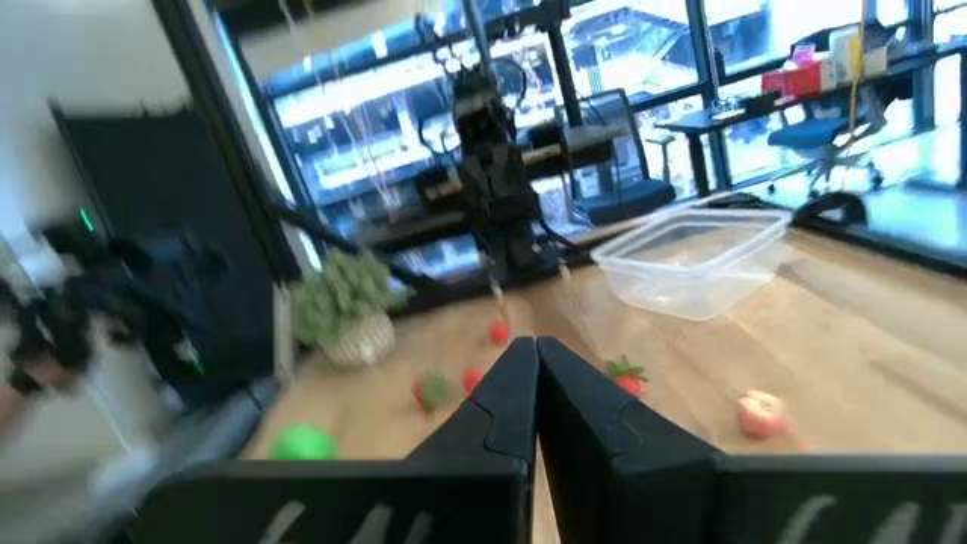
Tell me the sideways distance I'd have to cover to line up with the red strawberry at (x=626, y=370). Answer in a sentence. -> Seen from the wrist camera, the red strawberry at (x=626, y=370) is offset from the fingertips by 11.3 cm to the right.
How much reach is still needed along the approach axis to get level with the red strawberry at (x=626, y=370)? Answer in a sentence. -> The axial distance from the jaws to the red strawberry at (x=626, y=370) is 30.1 cm.
you need to point at the red strawberry at (x=626, y=370) - up or down in your camera picture? Answer in a sentence. -> From the wrist cam's viewpoint, getting the tool on the red strawberry at (x=626, y=370) means going down.
